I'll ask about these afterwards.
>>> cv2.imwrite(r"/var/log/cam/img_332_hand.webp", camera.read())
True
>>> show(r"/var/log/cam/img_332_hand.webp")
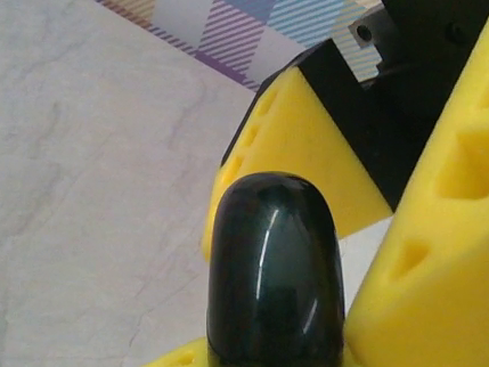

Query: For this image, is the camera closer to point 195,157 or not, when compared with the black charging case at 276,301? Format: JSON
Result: {"value": false}
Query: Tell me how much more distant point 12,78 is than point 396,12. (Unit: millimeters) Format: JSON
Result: {"value_mm": 373}
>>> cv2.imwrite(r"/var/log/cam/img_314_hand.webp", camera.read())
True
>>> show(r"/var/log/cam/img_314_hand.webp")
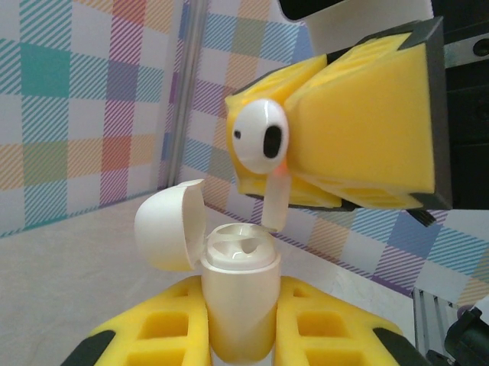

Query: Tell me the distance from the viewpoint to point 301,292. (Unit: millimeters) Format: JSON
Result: {"value_mm": 77}
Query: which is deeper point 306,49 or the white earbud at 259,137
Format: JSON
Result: {"value": "point 306,49"}
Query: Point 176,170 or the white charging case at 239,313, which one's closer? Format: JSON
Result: {"value": "white charging case at 239,313"}
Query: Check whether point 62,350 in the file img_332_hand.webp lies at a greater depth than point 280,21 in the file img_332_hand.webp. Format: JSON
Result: {"value": false}
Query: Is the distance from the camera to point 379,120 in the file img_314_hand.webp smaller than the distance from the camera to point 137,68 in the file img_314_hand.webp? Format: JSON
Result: {"value": true}
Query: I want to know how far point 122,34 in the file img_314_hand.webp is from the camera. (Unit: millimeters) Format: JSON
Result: {"value_mm": 661}
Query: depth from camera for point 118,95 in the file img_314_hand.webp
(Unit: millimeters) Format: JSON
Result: {"value_mm": 708}
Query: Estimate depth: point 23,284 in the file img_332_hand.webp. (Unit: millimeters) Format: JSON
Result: {"value_mm": 329}
